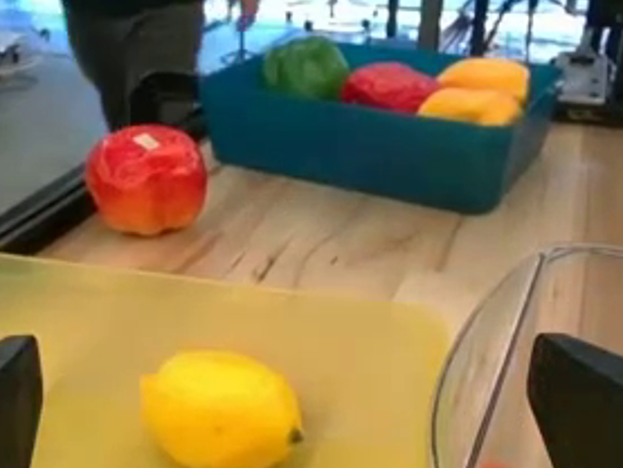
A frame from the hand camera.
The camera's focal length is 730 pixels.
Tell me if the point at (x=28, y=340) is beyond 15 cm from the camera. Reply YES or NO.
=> NO
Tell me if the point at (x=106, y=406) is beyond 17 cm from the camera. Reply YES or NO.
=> YES
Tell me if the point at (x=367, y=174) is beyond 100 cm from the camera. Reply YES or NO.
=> NO
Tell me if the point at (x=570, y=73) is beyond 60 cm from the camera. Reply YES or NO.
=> YES
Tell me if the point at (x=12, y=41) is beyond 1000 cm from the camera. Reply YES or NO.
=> NO
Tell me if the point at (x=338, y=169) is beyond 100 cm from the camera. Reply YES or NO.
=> NO
